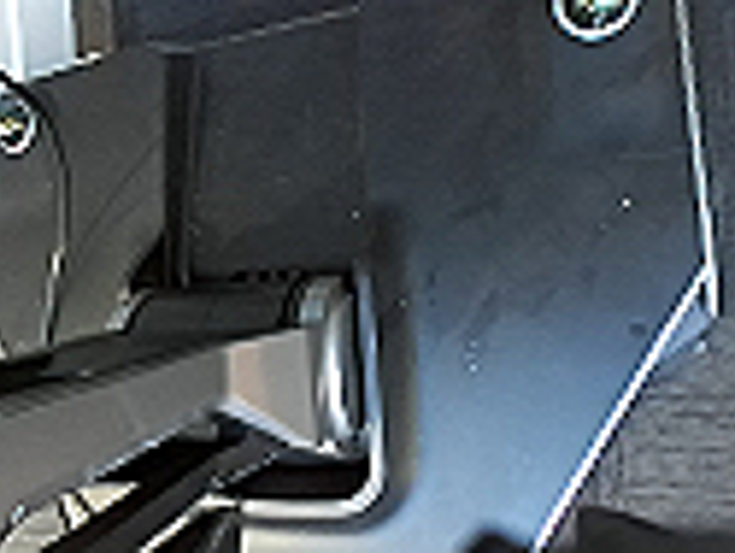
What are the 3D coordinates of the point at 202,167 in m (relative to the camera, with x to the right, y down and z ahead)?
(-0.162, -0.107, 0.497)

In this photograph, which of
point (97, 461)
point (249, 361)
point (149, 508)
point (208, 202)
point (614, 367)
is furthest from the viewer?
point (208, 202)

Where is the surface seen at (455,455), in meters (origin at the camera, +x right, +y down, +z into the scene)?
(0.065, 0.134, 0.389)

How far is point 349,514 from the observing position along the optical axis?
402mm

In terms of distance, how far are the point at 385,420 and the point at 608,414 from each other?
15.6 cm

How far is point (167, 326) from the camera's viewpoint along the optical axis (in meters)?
0.355

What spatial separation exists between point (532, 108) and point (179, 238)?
0.324 meters

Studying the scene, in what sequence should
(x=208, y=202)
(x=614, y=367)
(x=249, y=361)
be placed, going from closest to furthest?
1. (x=249, y=361)
2. (x=614, y=367)
3. (x=208, y=202)

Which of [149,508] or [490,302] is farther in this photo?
[490,302]

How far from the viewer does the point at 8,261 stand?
1.663ft

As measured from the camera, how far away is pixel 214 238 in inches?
18.81

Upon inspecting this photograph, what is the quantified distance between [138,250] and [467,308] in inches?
11.96

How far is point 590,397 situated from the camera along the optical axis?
1.221 ft

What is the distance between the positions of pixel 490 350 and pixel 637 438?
390mm

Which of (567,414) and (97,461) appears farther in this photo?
(567,414)

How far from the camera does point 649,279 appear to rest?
0.369m

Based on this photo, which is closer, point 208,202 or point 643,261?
point 643,261

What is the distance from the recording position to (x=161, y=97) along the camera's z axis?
479mm

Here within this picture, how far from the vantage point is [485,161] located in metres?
0.401

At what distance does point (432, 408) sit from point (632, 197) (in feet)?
0.683

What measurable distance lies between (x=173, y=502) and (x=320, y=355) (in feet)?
0.424

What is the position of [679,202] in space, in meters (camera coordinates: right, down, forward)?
(0.212, -0.050, 0.369)

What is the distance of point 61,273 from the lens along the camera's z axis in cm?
48.9
